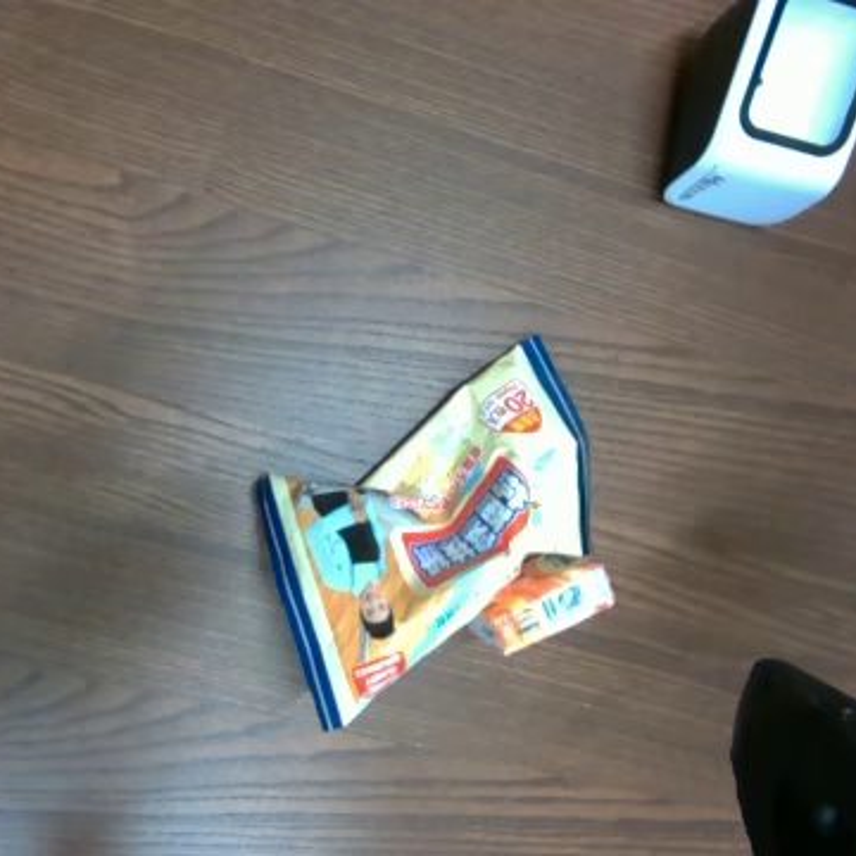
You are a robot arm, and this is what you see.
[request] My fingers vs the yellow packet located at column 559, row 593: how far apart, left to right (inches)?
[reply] My estimate is 5.3 inches to the right.
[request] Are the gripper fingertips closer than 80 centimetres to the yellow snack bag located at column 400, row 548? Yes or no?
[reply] Yes.
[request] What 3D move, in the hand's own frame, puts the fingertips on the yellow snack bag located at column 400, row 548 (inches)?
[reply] It's 1.8 inches to the right, 6.7 inches down and 10.9 inches forward in the gripper's frame.
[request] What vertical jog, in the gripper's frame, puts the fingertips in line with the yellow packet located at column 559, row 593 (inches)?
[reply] The gripper's vertical error to the yellow packet located at column 559, row 593, expressed in its own frame, is 7.8 inches down.
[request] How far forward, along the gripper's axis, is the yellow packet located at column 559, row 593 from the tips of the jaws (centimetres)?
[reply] 27.4 centimetres more.
